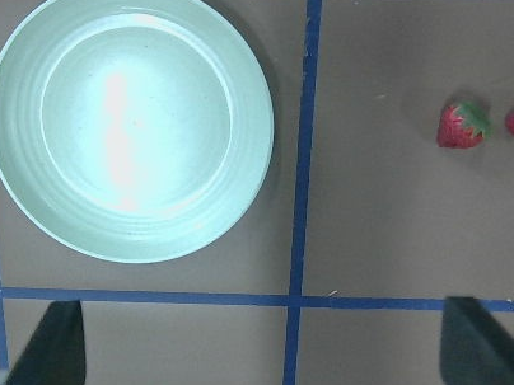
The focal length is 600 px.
how much sideways and how much vertical for the gripper to target the strawberry at pixel x=465, y=122
I need it in inches. 5.7in right, 0.7in up
does the tool need to go right to center on the pale mint plate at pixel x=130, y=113 no
How much more forward travel do the fingers need to be level with the strawberry at pixel x=465, y=122 in inches? 9.7in
